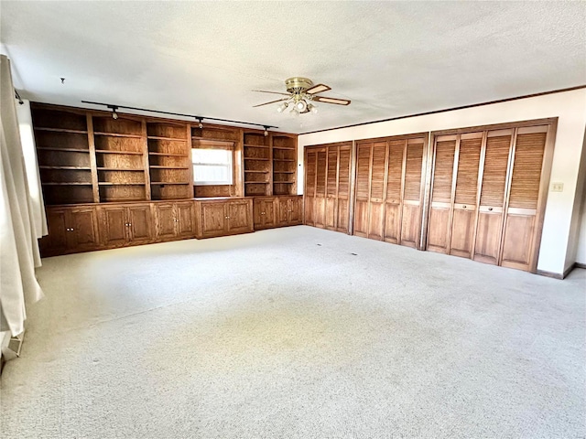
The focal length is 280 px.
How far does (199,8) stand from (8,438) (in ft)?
9.50

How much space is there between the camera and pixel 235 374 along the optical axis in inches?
80.4

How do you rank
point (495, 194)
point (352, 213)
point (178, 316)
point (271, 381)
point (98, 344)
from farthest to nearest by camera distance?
1. point (352, 213)
2. point (495, 194)
3. point (178, 316)
4. point (98, 344)
5. point (271, 381)

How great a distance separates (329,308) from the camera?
3041mm

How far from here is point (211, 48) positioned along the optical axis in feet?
8.82

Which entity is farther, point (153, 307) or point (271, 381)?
point (153, 307)

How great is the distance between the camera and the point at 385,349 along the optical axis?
2338 mm

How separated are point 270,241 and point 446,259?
11.0 feet

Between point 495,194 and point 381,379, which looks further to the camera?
point 495,194

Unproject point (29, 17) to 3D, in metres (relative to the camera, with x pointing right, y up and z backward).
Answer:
(-2.05, 1.57, -2.21)

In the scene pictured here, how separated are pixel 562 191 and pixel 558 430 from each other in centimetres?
359

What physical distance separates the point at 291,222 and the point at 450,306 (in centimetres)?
533

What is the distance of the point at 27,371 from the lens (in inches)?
80.1

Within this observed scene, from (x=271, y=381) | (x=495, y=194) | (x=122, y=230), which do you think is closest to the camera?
(x=271, y=381)

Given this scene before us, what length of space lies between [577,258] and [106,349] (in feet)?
21.5

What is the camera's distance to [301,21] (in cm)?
222

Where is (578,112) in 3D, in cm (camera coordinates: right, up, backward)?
(379, 143, -377)

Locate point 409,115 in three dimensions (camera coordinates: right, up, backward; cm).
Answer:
(227, 202, -551)

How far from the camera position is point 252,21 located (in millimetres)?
2230

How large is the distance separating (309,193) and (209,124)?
10.3 feet

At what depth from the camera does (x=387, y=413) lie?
1.71 meters

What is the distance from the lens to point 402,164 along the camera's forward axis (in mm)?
5746

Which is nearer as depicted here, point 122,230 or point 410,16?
point 410,16
